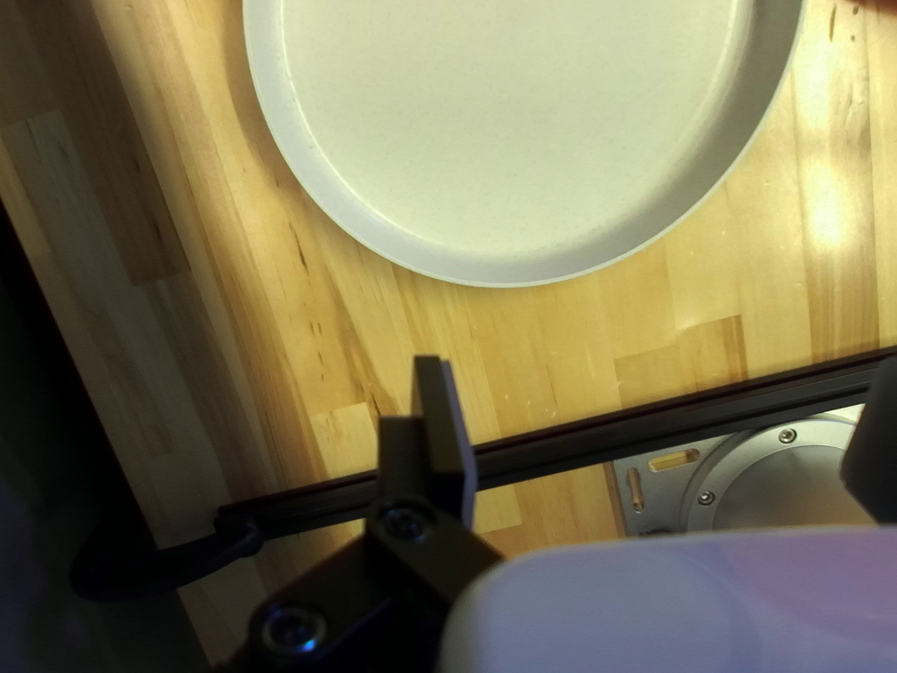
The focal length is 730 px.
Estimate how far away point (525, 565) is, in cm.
7.8
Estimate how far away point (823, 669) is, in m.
0.065
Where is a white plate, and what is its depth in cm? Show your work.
Location: (521, 123)
Opposite edges: (276, 143), (748, 143)
Span in pixels = 748 − 276 = 472 px
True span ≈ 22.5 cm
Depth = focal length × true span ÷ span in pixels = 730 × 22.5 ÷ 472 = 34.8 cm
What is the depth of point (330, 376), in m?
0.415
